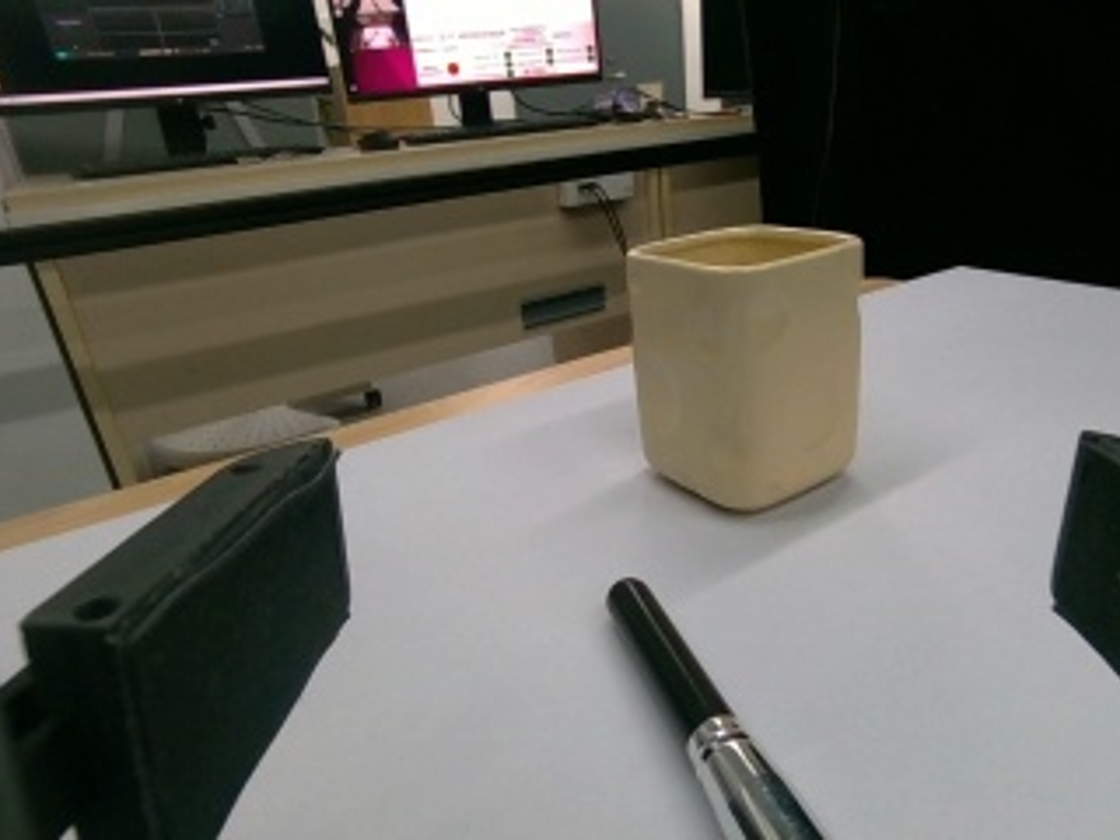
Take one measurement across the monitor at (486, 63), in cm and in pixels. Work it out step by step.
Real span ≈ 60.1 cm
Edges: (341, 63), (600, 63)
Span in pixels = 600 - 341 = 259 px
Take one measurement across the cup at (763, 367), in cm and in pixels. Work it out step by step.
Real span ≈ 9.9 cm
Edges: (635, 367), (859, 367)
Span in pixels = 859 - 635 = 224 px
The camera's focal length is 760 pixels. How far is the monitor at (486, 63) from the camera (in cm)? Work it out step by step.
Depth = focal length * real span / span in pixels = 760 * 60.1 / 259 = 176.4 cm
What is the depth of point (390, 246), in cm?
146.3
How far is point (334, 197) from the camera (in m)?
1.093
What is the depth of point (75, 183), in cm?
123.9
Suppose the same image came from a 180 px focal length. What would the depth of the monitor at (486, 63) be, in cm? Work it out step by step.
Depth = focal length * real span / span in pixels = 180 * 60.1 / 259 = 41.8 cm
